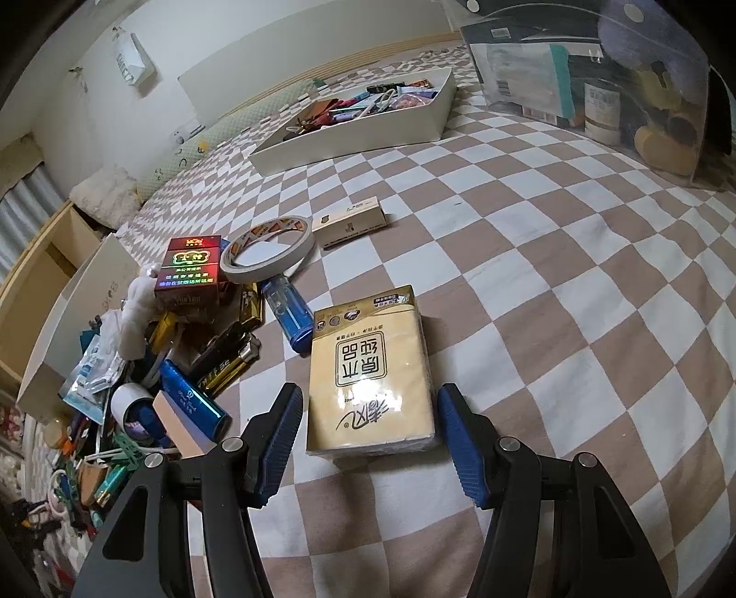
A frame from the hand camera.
I need the actual distance from the white tray at column 359, row 134 to the yellow tissue pack at column 368, row 368, not the on-screen one. A rough figure will do. Reply in plain English. The distance is about 13 in.
From the camera, how far is the yellow tissue pack at column 368, row 368? A rough figure will do. Reply in plain English. Looks like 4 in.
Which one is less deep in the scene, the blue lighter at column 288, row 313 or the white tray at column 359, row 134? Reply in plain English. The blue lighter is nearer the lens.
Give me the range from the camera to the point at column 279, row 146. A rough figure will do. Reply in plain English. I'd say 14 in.
I want to know how far the point at column 191, row 516 is from the camera. A rough figure will do. Reply in plain English. About 5 in.
Does the point at column 439, row 105 lie farther from the camera than the point at column 186, row 331? Yes
